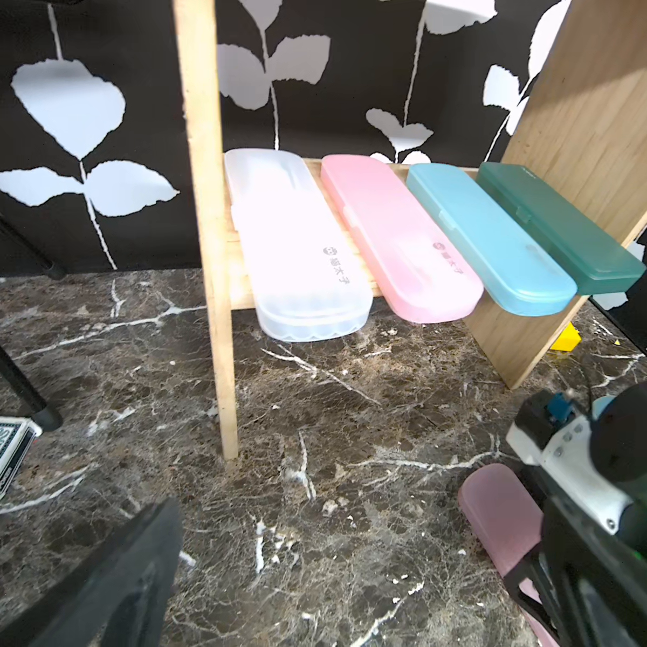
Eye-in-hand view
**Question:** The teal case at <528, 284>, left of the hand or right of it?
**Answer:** Pretty sure it's right.

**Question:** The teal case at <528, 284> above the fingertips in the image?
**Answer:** Yes.

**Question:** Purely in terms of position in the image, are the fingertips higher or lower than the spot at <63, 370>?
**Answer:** In the image, the fingertips appear lower than the spot at <63, 370>.

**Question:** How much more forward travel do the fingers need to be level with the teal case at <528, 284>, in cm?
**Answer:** 19.7 centimetres along the approach axis.

